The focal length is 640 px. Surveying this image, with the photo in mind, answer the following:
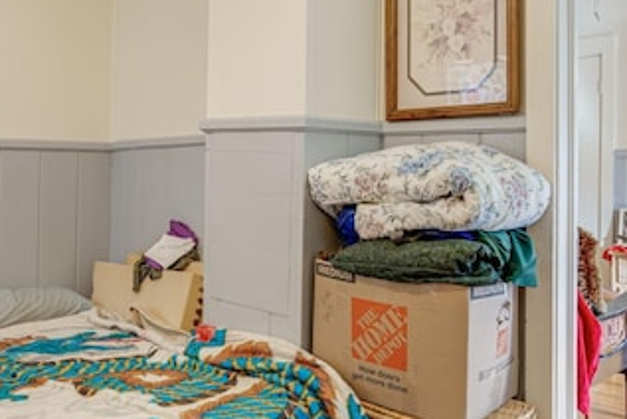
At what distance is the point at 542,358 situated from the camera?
2035 millimetres

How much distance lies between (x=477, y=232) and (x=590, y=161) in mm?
3824

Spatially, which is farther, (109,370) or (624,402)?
(624,402)

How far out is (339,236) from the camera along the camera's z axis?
2251 millimetres

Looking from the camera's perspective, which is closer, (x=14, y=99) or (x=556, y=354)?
(x=556, y=354)

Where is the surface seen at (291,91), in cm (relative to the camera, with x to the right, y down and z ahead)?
(-8, -40, 216)

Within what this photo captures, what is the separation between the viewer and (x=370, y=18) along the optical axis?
2368mm

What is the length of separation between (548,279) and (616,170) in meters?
3.57

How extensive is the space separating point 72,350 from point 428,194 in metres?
1.46

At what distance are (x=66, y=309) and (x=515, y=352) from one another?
81.6 inches

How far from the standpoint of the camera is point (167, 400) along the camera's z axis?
1837 millimetres

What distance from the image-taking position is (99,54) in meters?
3.45

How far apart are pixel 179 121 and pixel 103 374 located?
4.66 feet

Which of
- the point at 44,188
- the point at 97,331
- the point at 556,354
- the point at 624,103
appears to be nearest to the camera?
the point at 556,354

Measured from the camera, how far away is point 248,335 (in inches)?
86.5

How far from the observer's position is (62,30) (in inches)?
129

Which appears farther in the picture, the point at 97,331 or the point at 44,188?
the point at 44,188

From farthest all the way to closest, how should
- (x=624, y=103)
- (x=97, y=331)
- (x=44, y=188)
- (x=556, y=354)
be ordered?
(x=624, y=103)
(x=44, y=188)
(x=97, y=331)
(x=556, y=354)

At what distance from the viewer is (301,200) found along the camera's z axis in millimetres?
2126

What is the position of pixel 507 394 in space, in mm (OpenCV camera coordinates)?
(582, 559, 2035)

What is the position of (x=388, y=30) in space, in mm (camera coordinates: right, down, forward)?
(272, -664, 2364)

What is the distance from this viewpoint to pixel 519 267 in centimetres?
190

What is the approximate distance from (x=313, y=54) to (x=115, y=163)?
179 cm
